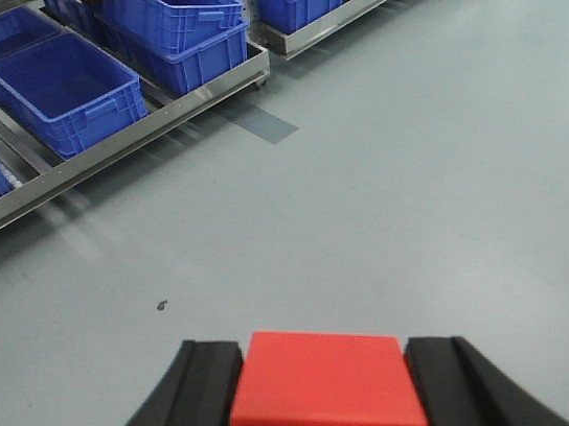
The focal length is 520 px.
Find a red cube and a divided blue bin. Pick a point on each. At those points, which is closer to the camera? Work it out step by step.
Red cube: pixel (328, 423), depth ~ 9.6 cm
Divided blue bin: pixel (185, 72), depth ~ 174.1 cm
Compare the depths: 9.6 < 174.1
Closer: red cube
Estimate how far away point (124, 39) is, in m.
1.88
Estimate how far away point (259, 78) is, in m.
2.10
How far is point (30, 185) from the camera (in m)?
1.50
